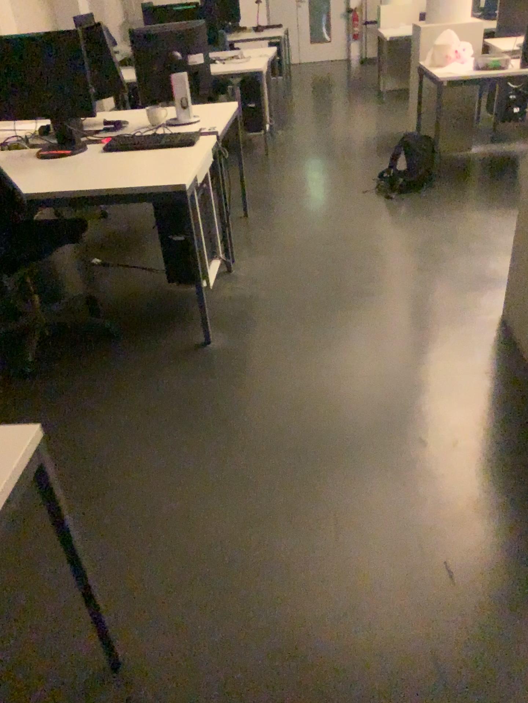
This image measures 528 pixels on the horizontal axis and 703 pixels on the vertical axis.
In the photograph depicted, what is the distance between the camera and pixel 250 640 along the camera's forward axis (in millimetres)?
1428

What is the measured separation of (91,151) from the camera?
2867mm

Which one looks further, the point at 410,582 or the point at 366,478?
the point at 366,478

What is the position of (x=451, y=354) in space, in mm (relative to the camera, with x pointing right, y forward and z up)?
(779, 2396, -43)

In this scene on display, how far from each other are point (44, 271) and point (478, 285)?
2.40 metres

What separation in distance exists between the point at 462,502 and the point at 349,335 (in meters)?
1.03

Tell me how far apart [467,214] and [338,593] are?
2.85 metres

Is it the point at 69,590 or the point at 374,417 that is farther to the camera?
the point at 374,417

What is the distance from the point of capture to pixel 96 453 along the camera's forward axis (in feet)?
6.74

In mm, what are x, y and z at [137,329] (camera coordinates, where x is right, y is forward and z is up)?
(-610, 2816, 70)

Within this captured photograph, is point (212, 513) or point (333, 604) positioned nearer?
point (333, 604)

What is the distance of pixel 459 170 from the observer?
4.48m

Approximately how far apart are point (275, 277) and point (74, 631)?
208 centimetres

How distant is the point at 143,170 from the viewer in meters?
2.51

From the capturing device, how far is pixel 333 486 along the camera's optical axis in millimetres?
1835

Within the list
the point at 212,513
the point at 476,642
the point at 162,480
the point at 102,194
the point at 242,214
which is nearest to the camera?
the point at 476,642

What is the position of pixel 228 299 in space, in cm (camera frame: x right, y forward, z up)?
(-18, 300, 23)

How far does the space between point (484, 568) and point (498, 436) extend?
21.4 inches

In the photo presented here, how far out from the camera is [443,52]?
412 cm

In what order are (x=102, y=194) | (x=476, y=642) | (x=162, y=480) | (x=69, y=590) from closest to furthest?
1. (x=476, y=642)
2. (x=69, y=590)
3. (x=162, y=480)
4. (x=102, y=194)

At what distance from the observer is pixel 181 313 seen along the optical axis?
2.93 meters

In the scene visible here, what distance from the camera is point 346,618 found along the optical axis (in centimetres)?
145

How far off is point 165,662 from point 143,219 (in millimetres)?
3237
